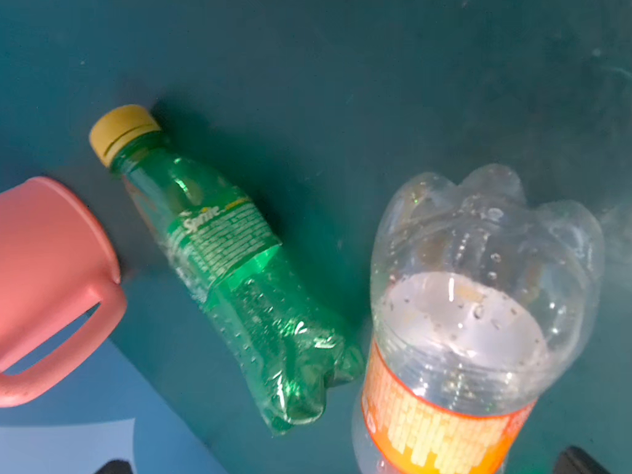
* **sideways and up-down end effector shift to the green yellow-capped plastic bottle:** 4 centimetres left / 0 centimetres up
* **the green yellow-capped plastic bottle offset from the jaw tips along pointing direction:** 8 centimetres
